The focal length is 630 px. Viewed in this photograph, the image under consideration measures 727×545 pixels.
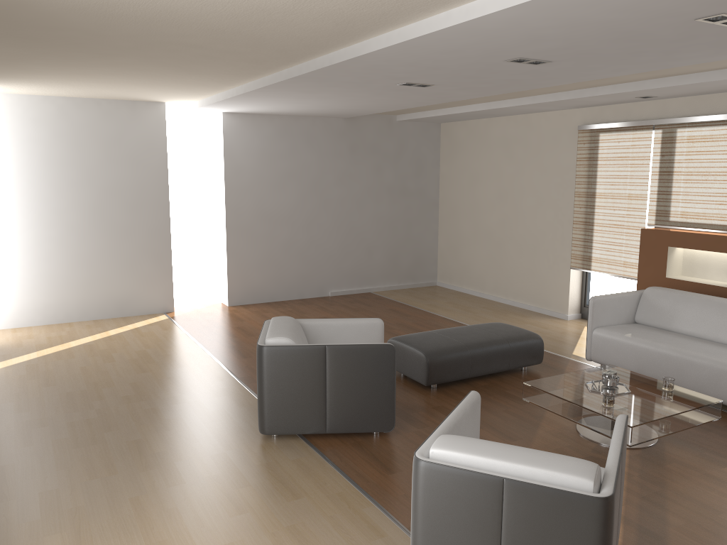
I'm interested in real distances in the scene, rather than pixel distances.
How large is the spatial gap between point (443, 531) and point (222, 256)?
21.2ft

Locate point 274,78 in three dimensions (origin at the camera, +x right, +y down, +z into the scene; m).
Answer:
(-0.75, -1.65, 5.33)

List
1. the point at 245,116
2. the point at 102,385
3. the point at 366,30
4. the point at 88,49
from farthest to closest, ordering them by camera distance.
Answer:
the point at 245,116 > the point at 102,385 > the point at 88,49 > the point at 366,30

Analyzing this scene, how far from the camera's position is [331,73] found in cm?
479

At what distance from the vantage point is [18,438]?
420 centimetres

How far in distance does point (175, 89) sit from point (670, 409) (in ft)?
17.5

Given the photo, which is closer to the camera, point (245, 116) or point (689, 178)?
point (689, 178)

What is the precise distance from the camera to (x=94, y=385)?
5251 millimetres

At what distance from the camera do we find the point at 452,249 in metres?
9.58

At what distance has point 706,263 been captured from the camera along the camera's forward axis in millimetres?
6244

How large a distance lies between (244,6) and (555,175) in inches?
212

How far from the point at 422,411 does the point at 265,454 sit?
1.29m

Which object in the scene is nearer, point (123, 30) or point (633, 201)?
point (123, 30)

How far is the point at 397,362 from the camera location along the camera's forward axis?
5459 mm

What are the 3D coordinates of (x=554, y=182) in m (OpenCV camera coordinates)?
(2.34, -1.11, 7.69)

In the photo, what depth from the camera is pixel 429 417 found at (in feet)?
15.1

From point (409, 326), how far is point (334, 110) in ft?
9.11

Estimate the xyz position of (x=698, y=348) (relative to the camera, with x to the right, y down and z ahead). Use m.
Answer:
(2.70, 0.61, 5.07)

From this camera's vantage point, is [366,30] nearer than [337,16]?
No

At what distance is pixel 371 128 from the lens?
9033 millimetres

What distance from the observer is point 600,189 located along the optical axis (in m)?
7.08

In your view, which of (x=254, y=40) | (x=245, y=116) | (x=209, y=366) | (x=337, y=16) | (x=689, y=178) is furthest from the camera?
(x=245, y=116)

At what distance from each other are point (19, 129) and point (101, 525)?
529cm
